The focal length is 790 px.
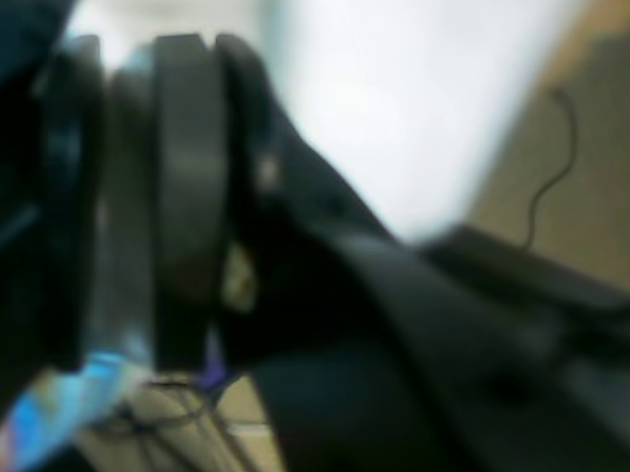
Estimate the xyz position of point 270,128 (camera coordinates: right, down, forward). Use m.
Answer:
(-0.006, -0.013, 0.095)

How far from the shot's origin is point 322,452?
0.288 feet

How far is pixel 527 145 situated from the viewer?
52.35 inches

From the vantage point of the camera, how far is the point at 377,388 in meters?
0.075

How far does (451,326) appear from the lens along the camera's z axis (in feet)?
0.246

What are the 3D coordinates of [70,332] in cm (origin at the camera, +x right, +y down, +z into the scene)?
(-3.1, 1.2, 9.6)

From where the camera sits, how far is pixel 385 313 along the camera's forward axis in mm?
75

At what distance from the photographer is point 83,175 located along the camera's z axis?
0.090 metres

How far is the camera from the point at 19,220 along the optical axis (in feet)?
0.274

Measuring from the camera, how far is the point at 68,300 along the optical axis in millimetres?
93

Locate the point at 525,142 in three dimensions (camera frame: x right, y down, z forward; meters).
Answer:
(0.321, -0.152, 1.325)

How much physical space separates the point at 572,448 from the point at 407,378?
0.041 ft

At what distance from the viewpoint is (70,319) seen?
95mm
